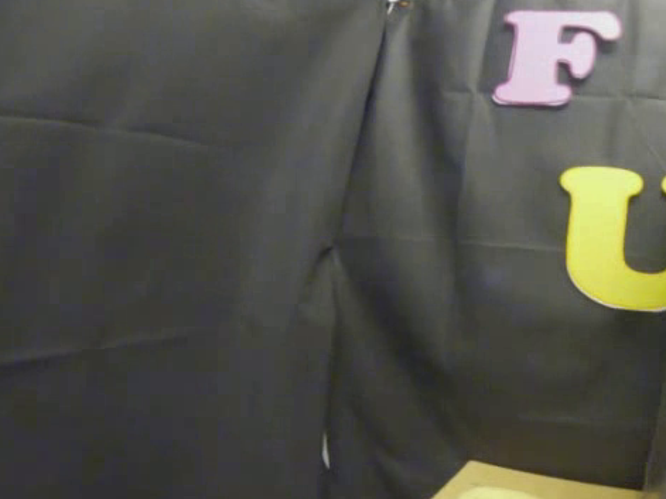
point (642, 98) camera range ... 30.4in
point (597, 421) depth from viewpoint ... 28.1in
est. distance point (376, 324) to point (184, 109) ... 27.4in
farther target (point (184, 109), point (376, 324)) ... Point (376, 324)
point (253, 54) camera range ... 34.4in
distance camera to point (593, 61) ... 33.4in
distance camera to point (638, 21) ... 31.5in
